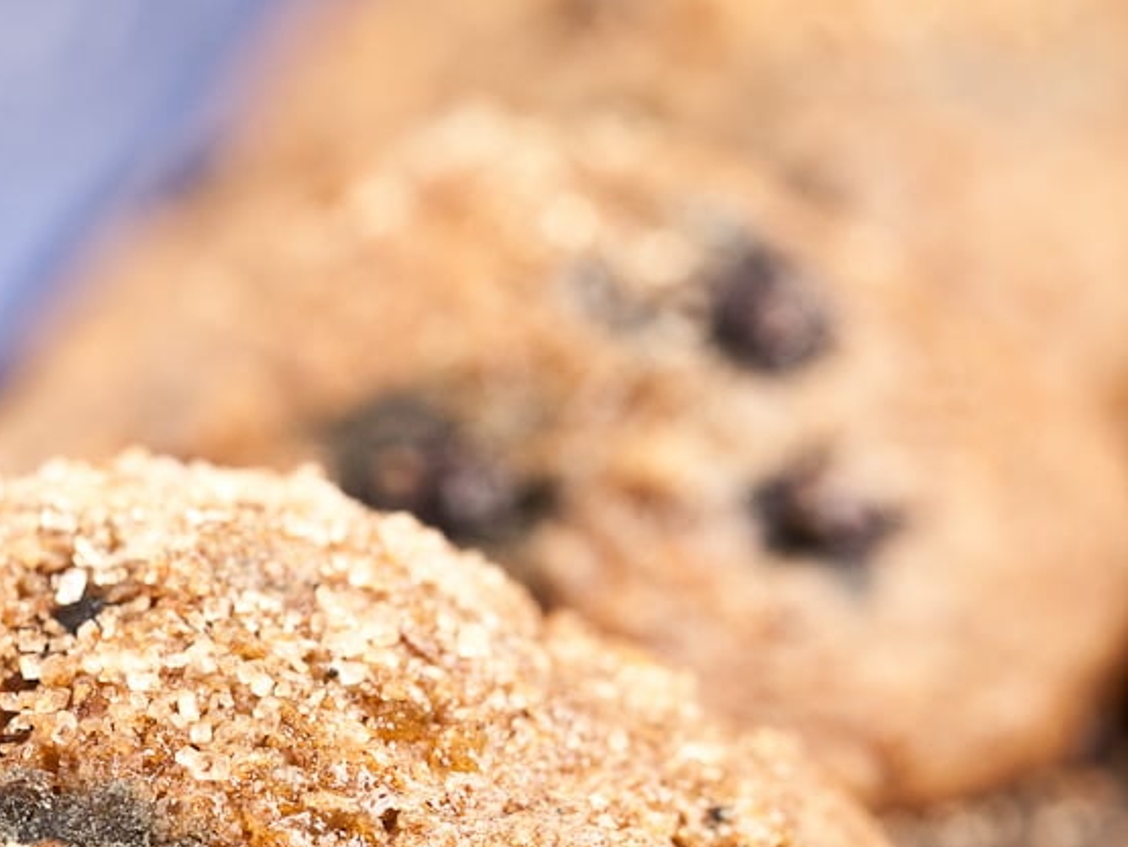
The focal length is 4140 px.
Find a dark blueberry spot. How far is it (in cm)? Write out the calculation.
Location: (434, 473)
Endpoints: (330, 428), (540, 520)
Span in the image = sqrt((540 - 330)**2 + (520 - 428)**2) = 229 px
Real span ~ 1.4 cm
Depth = focal length * real span / span in the image = 4140 * 1.4 / 229 = 25.3 cm
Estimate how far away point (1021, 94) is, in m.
0.303
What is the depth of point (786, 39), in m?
0.300
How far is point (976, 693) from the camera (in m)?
0.249
